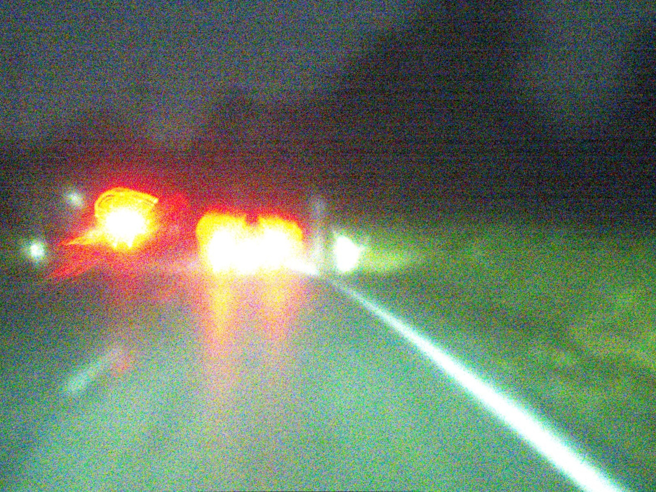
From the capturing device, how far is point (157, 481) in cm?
814

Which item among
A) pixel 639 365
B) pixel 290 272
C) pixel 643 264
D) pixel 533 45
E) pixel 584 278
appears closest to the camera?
pixel 639 365

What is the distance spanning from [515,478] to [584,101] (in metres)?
28.4

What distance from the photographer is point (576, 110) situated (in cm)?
3609

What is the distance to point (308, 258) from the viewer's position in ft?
107

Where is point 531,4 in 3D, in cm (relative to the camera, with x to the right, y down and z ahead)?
(685, -808, 4742)

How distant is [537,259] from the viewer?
114 feet

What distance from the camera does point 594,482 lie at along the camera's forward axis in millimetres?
8344

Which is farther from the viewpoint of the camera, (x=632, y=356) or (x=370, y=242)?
(x=370, y=242)

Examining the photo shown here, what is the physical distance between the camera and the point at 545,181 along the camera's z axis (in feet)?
131

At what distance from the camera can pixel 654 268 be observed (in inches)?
1039

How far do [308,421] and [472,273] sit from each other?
95.0 feet

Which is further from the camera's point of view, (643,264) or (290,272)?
(290,272)

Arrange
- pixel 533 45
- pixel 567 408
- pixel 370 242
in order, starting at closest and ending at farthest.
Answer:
pixel 567 408
pixel 370 242
pixel 533 45

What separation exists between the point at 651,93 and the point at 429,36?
668 inches

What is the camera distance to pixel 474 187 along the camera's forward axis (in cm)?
4785

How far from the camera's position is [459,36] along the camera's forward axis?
46328mm

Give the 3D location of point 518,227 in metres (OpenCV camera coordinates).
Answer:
(5.64, -0.53, 41.78)

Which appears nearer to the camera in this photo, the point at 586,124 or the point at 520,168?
the point at 586,124

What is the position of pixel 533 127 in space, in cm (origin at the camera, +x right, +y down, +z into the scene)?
(698, -399, 4791)

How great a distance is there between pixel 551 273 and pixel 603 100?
5.98m

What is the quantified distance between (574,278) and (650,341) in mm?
11237

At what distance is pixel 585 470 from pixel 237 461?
216 centimetres
